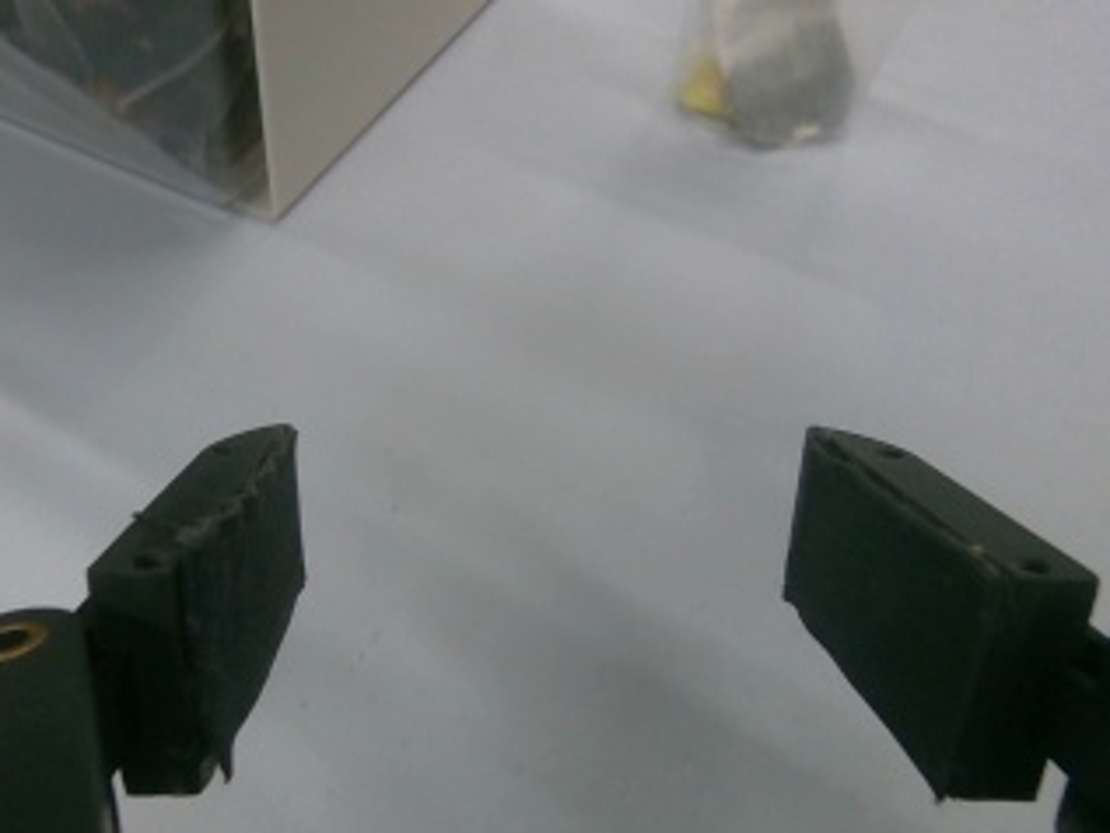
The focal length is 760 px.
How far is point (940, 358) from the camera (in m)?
0.163
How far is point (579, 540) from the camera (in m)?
0.141
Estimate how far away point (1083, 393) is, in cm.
15.9
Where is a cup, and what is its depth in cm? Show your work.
Location: (768, 61)
Edge pixels: (719, 73), (849, 73)
Span in the image = 849 - 719 = 130 px
Real span ~ 3.0 cm
Depth = focal length * real span / span in the image = 760 * 3.0 / 130 = 17.5 cm
